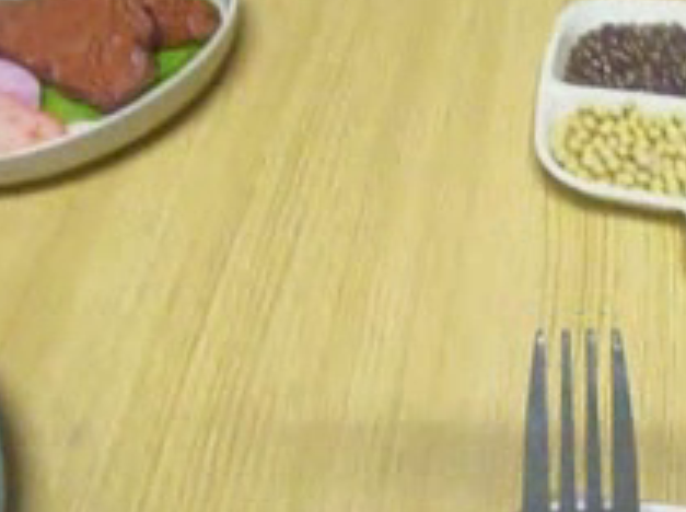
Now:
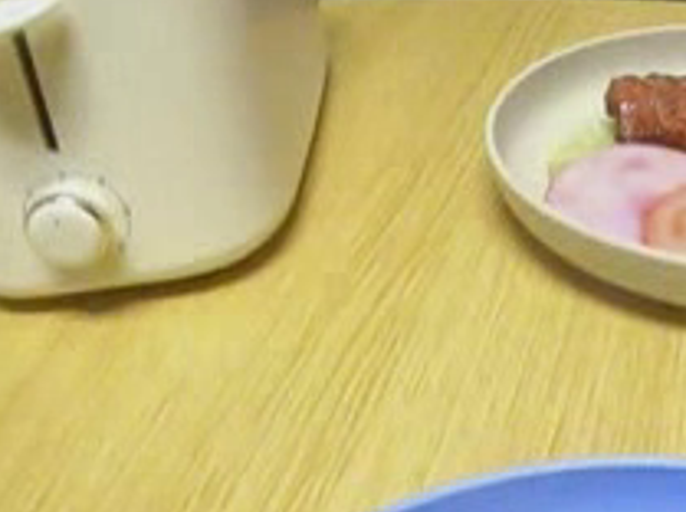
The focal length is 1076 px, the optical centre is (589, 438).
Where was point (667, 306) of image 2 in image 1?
out of view
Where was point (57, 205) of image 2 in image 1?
out of view
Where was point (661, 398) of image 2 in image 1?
out of view
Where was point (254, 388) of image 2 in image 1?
out of view
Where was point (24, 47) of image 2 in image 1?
out of view
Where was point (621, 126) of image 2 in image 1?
out of view
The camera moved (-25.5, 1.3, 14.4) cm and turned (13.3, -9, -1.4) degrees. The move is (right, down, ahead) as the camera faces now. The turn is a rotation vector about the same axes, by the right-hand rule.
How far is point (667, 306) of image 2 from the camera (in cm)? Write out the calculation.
In image 1: out of view, so can't triangulate
Estimated depth: about 34.9 cm
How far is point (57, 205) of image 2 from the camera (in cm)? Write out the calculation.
In image 1: out of view, so can't triangulate
Estimated depth: about 31.1 cm
